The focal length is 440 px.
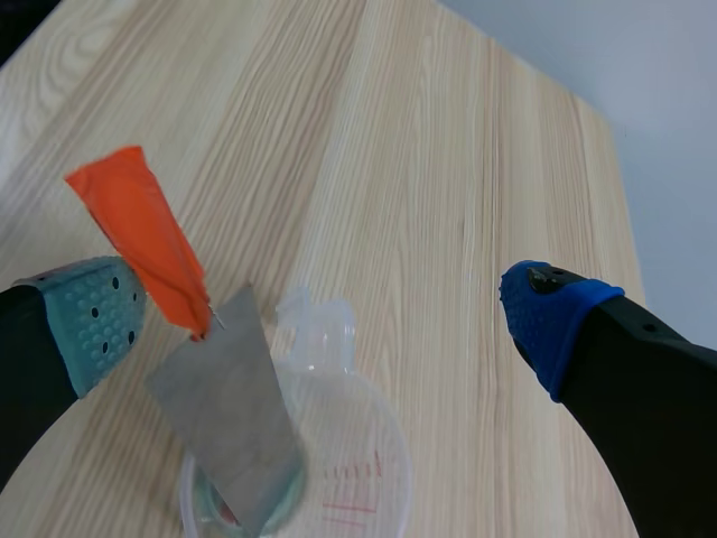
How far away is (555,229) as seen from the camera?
459 millimetres

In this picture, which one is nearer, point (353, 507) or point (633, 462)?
point (633, 462)

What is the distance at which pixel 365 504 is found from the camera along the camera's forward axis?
0.640 ft

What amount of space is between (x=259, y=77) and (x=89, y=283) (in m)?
0.31

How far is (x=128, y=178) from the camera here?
94 millimetres

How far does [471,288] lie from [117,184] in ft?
1.02

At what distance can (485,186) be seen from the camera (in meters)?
0.43

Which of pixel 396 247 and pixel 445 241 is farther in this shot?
pixel 445 241

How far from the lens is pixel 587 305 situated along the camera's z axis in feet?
0.27

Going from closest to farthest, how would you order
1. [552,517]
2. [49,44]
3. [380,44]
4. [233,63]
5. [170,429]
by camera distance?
[170,429] < [49,44] < [552,517] < [233,63] < [380,44]

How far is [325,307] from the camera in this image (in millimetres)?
299

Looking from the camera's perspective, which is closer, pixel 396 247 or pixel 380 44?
pixel 396 247

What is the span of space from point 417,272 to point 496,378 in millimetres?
103

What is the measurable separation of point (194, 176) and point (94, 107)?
7.5 centimetres

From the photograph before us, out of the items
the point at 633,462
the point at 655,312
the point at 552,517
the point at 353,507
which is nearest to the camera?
the point at 633,462

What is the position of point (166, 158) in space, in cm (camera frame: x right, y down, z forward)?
(-13.2, -7.1, 28.9)

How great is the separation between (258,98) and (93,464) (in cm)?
27.1

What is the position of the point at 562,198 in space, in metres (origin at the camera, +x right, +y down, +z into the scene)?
(0.221, -0.075, 0.489)

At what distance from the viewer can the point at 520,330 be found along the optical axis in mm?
102

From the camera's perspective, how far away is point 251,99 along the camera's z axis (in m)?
0.34

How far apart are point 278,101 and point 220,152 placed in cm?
7.6

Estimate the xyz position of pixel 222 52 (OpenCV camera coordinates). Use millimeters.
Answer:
(-114, -171, 348)

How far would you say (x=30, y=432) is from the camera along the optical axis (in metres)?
0.08
